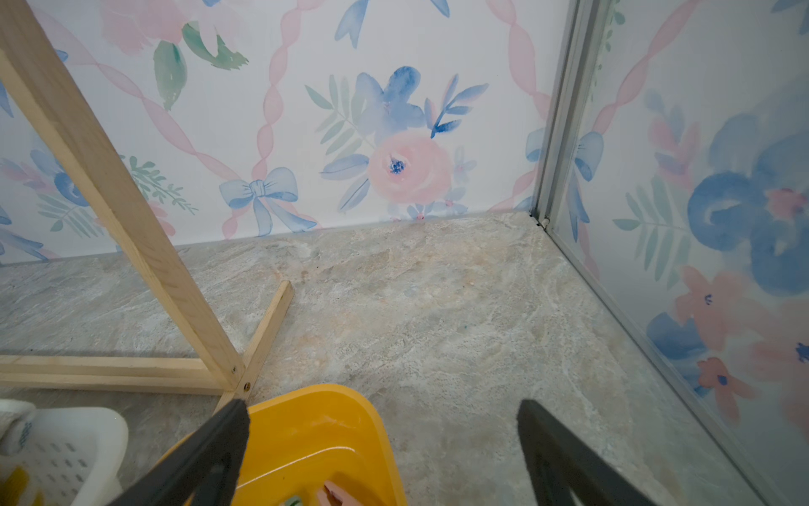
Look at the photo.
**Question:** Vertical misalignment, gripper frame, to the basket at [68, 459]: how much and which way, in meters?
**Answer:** down by 0.10 meters

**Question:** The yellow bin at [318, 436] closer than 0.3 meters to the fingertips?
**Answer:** yes

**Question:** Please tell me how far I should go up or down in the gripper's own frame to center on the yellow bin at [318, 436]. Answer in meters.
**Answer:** down by 0.14 meters

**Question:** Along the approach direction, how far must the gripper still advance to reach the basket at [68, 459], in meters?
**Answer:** ~0.04 meters

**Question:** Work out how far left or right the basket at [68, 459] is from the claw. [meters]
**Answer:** left by 0.20 meters

